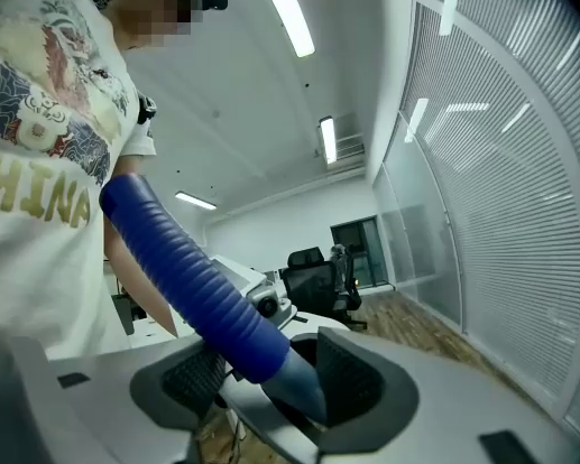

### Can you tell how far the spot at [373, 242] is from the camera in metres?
4.08

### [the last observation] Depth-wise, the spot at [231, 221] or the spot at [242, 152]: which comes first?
spot at [242, 152]

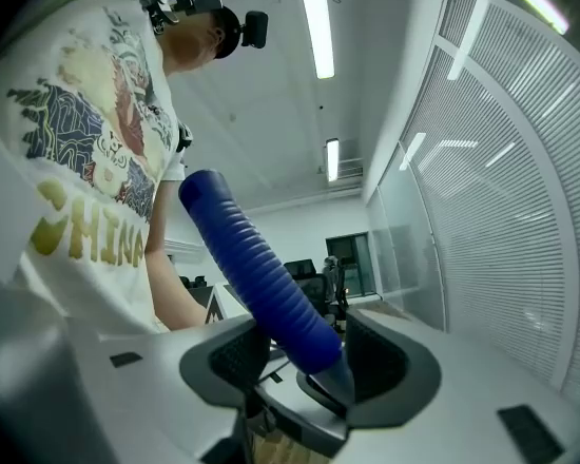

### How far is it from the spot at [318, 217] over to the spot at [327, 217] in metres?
0.23

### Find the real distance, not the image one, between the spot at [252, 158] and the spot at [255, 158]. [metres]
0.07

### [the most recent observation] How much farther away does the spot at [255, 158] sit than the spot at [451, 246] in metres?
2.35

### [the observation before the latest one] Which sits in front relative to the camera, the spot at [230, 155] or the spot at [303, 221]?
spot at [230, 155]

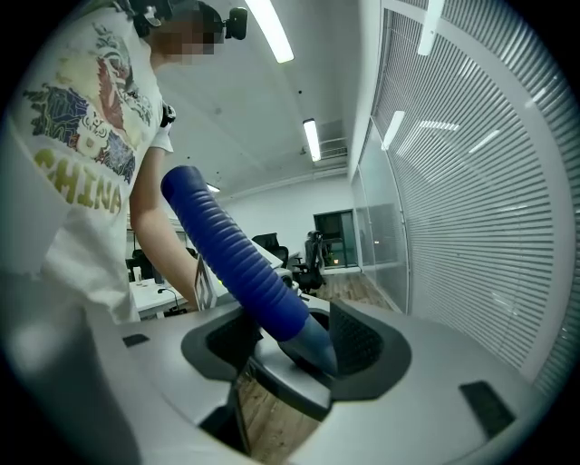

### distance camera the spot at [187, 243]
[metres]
4.03

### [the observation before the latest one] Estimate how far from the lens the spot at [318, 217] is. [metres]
4.25

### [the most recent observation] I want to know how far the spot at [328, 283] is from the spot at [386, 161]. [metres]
2.62

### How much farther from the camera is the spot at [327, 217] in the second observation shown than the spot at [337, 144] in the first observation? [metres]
0.61

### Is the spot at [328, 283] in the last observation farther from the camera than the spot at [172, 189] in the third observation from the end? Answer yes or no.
no

